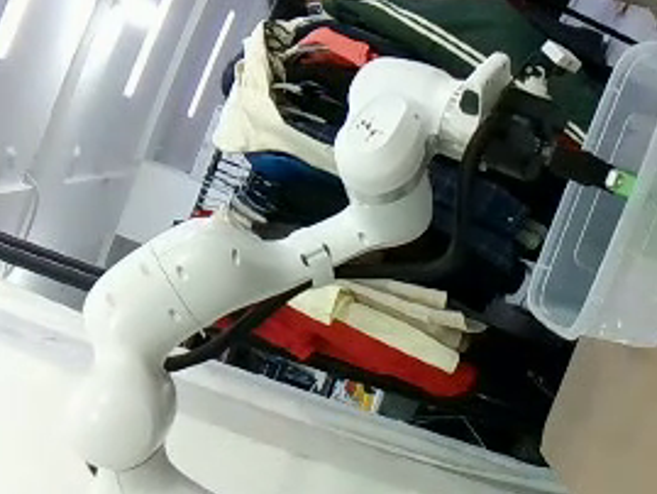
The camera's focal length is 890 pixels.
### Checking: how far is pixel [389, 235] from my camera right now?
0.851 metres

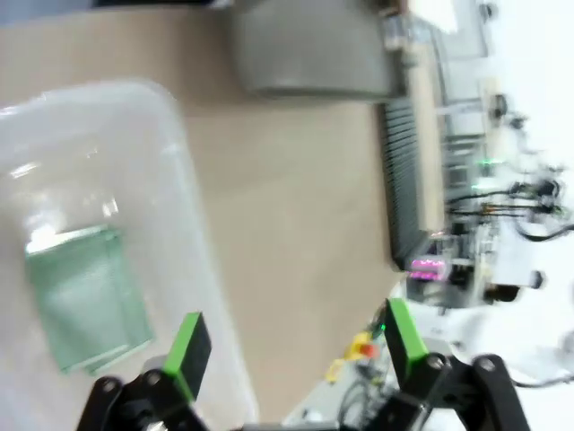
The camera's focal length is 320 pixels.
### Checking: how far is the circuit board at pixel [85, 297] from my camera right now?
0.243 metres

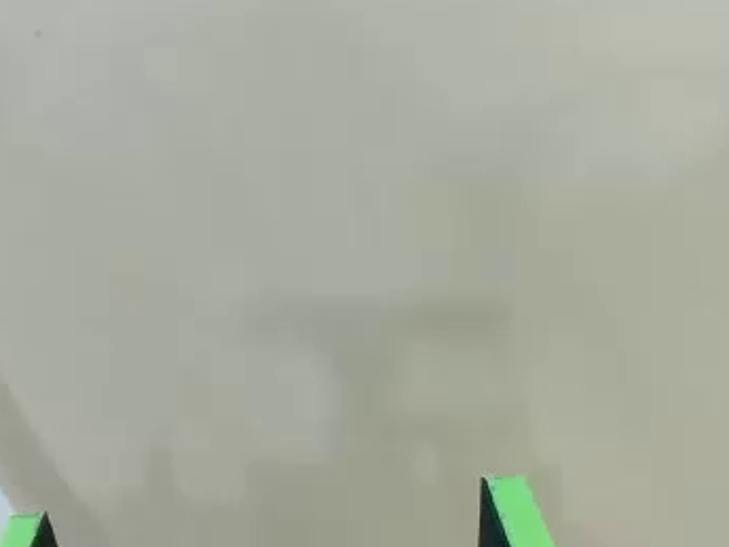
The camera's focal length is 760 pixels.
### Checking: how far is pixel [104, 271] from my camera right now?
0.251 metres

